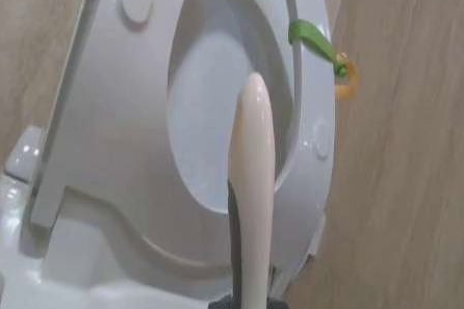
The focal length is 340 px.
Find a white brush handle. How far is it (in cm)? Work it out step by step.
Pixel: (249, 254)
Edges: (229, 212), (272, 212)
Apparent span = 272 - 229 = 43 px
True span ≈ 2.1 cm
Distance = focal length * true span / apparent span = 340 * 2.1 / 43 = 16.6 cm
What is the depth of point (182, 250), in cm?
46.3
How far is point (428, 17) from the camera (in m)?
0.819
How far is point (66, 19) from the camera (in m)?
0.684
